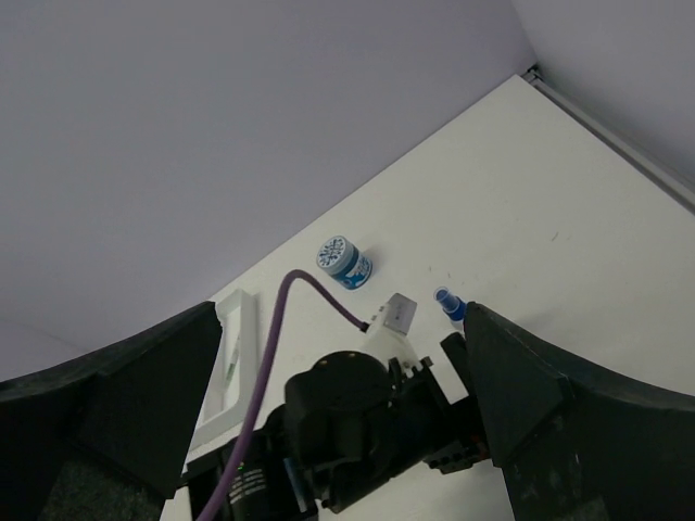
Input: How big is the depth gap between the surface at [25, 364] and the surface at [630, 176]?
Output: 0.404 meters
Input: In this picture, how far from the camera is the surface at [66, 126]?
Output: 0.692 meters
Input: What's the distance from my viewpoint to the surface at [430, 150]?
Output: 0.799 meters
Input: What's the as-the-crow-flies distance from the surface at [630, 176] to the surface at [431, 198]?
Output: 0.294 meters
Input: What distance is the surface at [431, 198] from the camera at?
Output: 0.726 meters
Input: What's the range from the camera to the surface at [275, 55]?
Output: 0.680 meters
